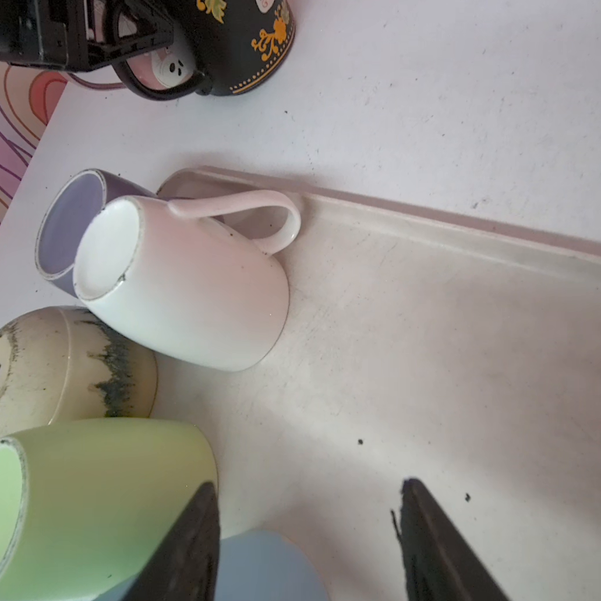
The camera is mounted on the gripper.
Distance the end effector must still advance to draw even with the cream mug at pixel (x=187, y=285)?
(1) 15.5 cm
(2) 10.7 cm

2

how far from the green mug at pixel (x=78, y=491) are the gripper tips right now
(1) 27.9 cm
(2) 13.4 cm

2

Can you see if the cream mug at pixel (x=187, y=285) is left of the fingertips?
(1) Yes
(2) No

1

